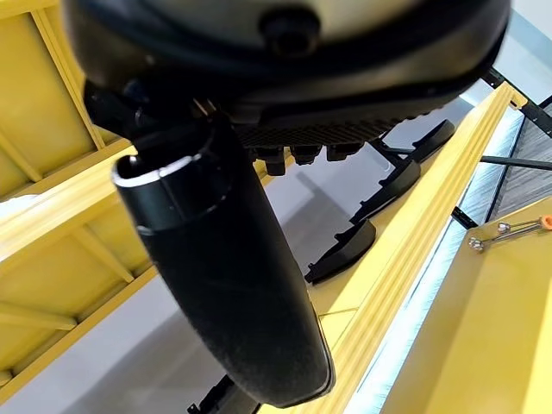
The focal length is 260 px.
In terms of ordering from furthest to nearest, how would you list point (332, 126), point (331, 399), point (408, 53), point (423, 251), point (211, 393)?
point (211, 393) → point (423, 251) → point (331, 399) → point (332, 126) → point (408, 53)

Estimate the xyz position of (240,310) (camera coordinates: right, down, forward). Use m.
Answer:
(-0.009, 0.025, 0.068)

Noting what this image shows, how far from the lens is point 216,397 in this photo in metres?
0.54

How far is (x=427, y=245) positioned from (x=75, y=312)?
0.67 metres

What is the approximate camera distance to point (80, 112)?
0.60m

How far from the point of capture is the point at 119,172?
5.6 cm

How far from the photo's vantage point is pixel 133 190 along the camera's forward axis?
0.05 m

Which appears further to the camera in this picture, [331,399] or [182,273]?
[331,399]

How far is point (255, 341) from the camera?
74mm

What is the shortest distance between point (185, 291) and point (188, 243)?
13 millimetres

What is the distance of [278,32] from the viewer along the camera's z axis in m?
0.04

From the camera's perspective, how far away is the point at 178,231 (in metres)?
0.06

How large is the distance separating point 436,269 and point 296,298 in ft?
3.61

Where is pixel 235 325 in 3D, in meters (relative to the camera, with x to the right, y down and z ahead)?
(-0.011, 0.030, 0.070)

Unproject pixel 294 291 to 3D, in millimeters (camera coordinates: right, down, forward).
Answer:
(5, 22, 73)

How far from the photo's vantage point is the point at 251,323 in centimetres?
7.1

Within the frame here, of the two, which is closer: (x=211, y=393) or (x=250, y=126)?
(x=250, y=126)

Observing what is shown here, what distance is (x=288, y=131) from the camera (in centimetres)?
7.1

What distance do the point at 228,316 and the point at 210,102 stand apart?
0.05 metres

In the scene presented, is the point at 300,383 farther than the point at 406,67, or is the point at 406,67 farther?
the point at 300,383

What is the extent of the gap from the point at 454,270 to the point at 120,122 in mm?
1060

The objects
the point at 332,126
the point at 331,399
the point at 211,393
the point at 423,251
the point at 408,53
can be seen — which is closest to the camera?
the point at 408,53

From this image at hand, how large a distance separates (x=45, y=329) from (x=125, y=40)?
65.2 centimetres
